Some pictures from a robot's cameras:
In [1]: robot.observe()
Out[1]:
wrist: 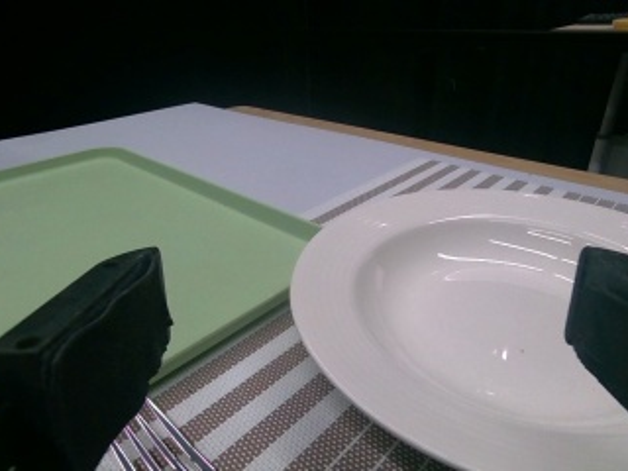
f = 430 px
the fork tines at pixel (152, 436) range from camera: 7 in
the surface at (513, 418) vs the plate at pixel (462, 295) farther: the plate at pixel (462, 295)
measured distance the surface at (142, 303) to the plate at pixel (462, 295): 7 in
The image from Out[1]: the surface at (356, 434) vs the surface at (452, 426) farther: the surface at (356, 434)
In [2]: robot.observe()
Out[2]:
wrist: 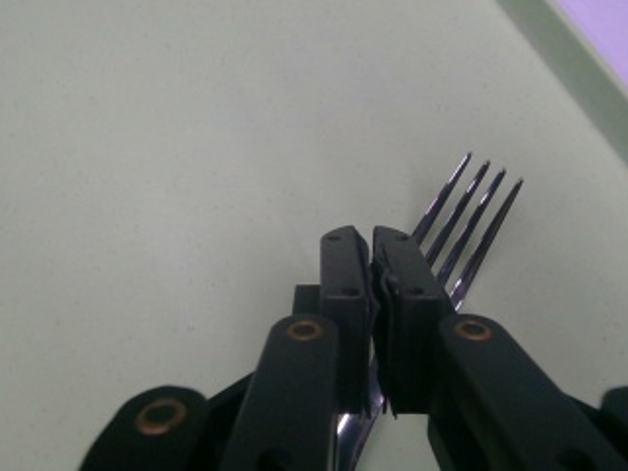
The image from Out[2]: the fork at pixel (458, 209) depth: 6 in
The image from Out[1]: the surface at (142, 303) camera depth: 3 in
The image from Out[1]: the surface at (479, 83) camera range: 71 in
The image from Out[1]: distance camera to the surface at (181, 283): 10 in
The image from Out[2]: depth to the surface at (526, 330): 5 in
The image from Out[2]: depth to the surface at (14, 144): 6 in
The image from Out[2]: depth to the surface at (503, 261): 5 in
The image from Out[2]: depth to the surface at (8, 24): 7 in
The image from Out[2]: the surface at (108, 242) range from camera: 6 in
